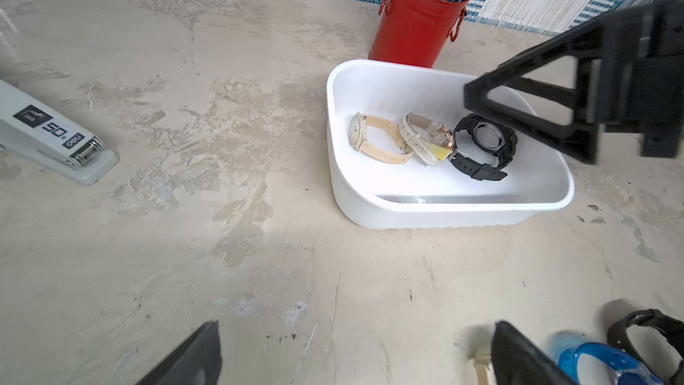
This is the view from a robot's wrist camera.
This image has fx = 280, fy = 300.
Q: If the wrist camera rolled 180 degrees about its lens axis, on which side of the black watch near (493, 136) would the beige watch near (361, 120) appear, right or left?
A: right
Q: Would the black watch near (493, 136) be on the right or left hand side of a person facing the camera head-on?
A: left
